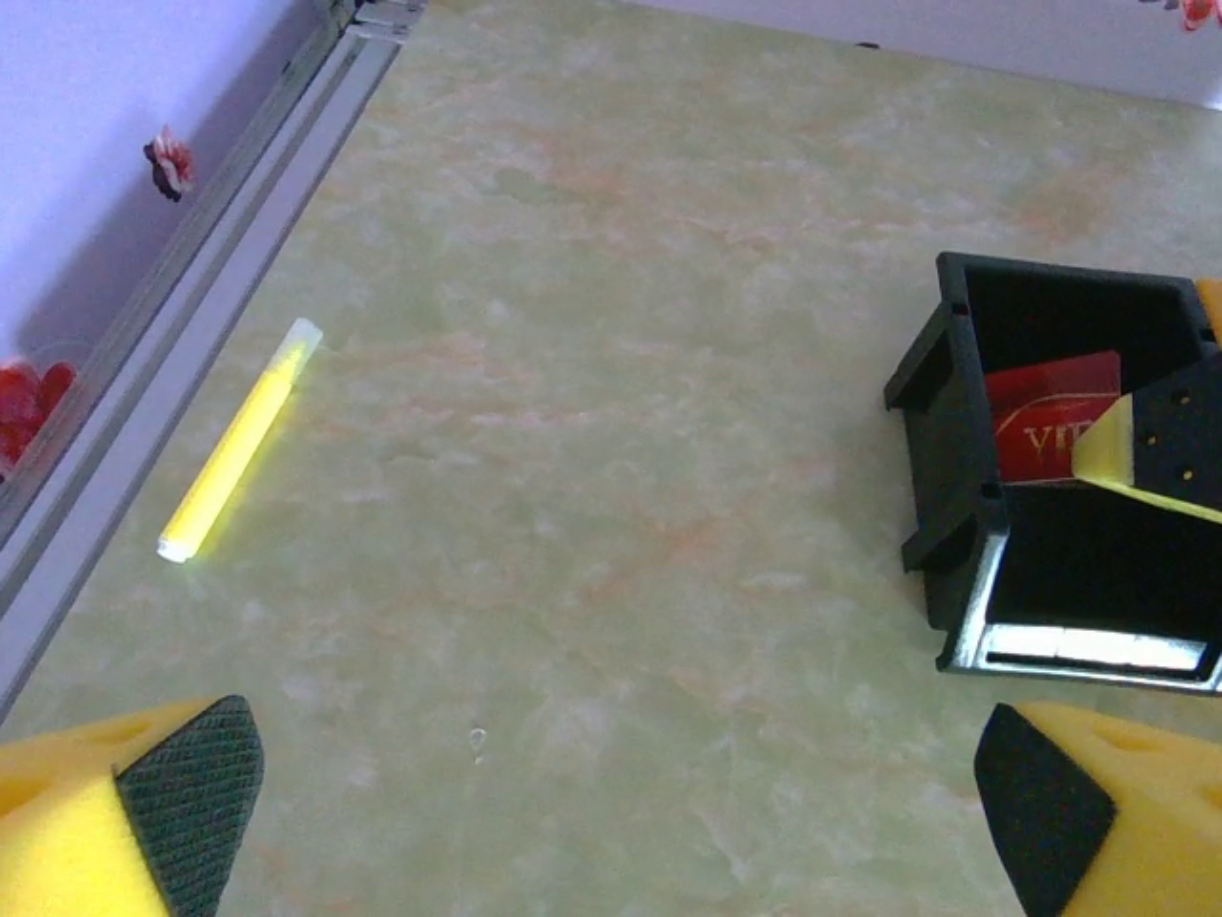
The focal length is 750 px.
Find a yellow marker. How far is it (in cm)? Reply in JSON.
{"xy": [239, 440], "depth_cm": 35.0}
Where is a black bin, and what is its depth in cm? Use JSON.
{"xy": [949, 478], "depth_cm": 32.1}
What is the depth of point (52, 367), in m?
0.407
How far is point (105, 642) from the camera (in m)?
0.314
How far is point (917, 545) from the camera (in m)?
0.334
